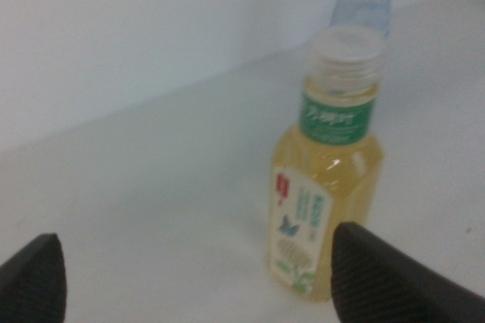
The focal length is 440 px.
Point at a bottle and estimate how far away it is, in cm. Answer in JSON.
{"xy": [327, 158], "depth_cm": 26.6}
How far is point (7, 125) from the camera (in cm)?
52.7
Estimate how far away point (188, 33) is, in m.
0.564
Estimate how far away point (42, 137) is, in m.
0.556
